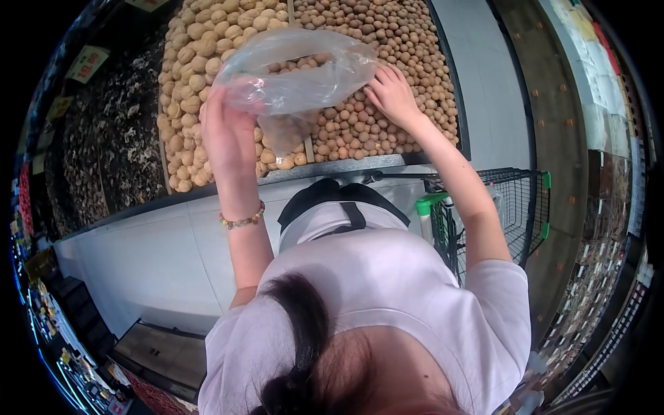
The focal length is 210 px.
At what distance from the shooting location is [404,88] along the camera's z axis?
0.336 meters

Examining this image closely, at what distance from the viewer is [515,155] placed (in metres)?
1.195

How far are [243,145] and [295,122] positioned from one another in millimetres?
186

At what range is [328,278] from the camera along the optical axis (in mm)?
209

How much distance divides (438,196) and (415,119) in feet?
0.622

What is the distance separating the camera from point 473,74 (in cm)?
115.3

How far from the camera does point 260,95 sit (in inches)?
6.96

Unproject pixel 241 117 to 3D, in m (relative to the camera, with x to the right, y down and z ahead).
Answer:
(-0.109, -0.113, 0.210)

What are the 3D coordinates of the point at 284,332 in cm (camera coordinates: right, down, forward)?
(-4.7, 10.7, 16.8)

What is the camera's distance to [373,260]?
0.711 ft

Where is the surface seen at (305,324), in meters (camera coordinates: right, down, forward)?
(-0.024, 0.087, 0.153)

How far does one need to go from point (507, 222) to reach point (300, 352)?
126.0 cm

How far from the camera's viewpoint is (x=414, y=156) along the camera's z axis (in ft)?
1.599

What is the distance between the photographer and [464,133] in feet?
1.435

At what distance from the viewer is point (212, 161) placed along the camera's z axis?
0.614 ft

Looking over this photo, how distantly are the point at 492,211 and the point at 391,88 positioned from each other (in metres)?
0.281
